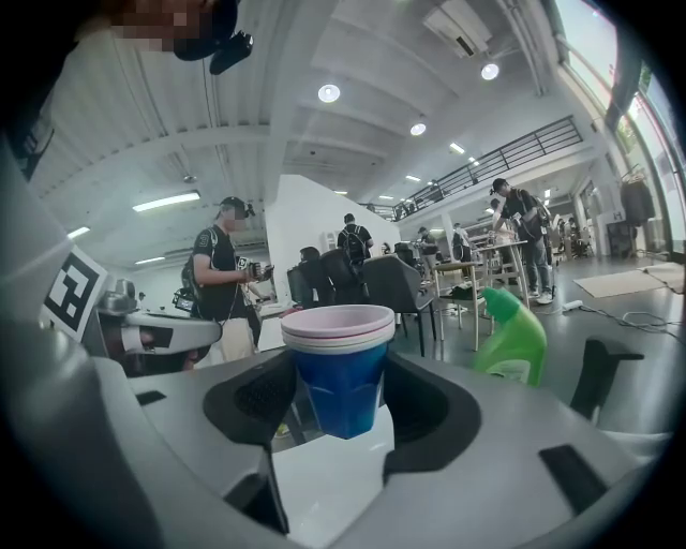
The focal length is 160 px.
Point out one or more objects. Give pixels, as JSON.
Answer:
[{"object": "blue cup", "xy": [338, 373]}]

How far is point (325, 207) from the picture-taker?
13.394 feet

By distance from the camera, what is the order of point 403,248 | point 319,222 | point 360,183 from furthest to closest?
1. point 360,183
2. point 319,222
3. point 403,248

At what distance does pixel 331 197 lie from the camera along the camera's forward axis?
4.249m

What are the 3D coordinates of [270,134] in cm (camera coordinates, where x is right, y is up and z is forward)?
(-79.8, 147.5, 137.0)

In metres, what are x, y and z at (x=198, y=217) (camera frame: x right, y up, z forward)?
(-3.211, 1.161, 2.775)

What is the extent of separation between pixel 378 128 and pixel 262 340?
7.172m

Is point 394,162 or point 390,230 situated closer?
point 390,230

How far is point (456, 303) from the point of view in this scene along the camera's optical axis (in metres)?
1.096

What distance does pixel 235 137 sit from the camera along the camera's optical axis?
1266mm

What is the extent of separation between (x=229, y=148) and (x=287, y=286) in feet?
7.725

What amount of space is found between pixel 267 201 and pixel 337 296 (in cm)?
231.6

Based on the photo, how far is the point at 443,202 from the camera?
4844mm

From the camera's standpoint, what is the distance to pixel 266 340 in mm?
796

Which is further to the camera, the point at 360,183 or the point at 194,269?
the point at 360,183

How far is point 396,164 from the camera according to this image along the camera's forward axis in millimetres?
6101

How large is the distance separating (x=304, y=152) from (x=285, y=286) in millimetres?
5541

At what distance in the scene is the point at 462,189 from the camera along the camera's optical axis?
14.515 feet
